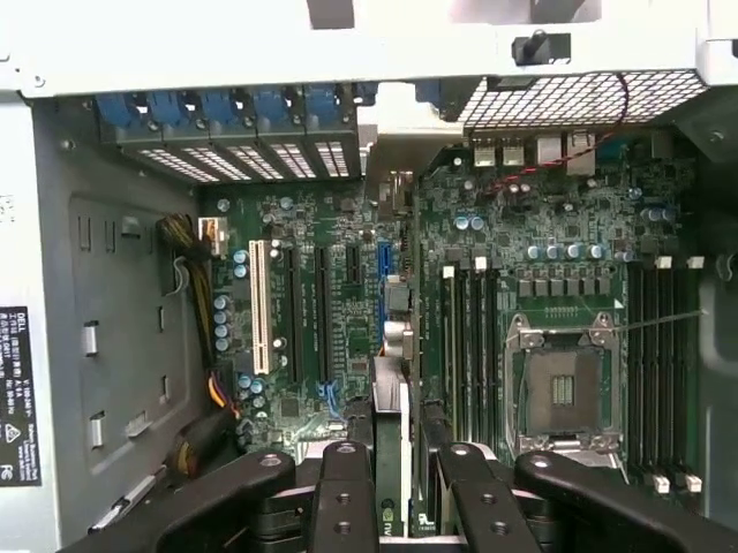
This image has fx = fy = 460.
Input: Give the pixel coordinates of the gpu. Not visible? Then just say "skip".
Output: (390, 398)
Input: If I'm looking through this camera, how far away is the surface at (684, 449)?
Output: Looks like 30.1 centimetres.
